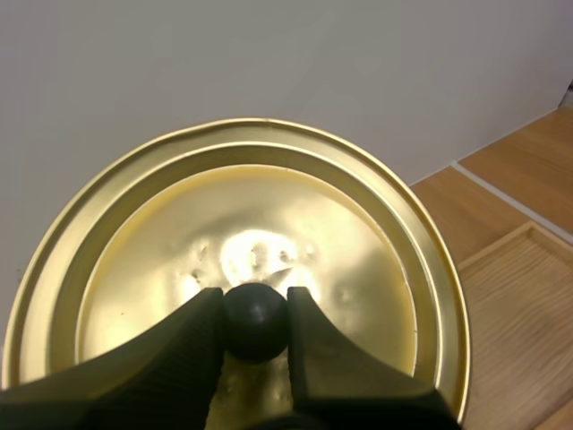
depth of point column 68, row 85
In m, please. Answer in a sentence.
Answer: Point column 68, row 85 sits 0.227 m from the camera.
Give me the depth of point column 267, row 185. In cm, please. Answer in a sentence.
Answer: Relative to the camera, point column 267, row 185 sits at a depth of 15.3 cm.
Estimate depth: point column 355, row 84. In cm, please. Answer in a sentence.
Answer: Point column 355, row 84 lies at roughly 35.0 cm from the camera.
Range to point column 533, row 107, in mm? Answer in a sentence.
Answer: Measured from the camera, point column 533, row 107 is 575 mm away.
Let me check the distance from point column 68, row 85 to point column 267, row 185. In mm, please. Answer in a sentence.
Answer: A straight line from point column 68, row 85 to point column 267, row 185 would be 172 mm long.
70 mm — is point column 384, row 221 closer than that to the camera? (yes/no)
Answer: no
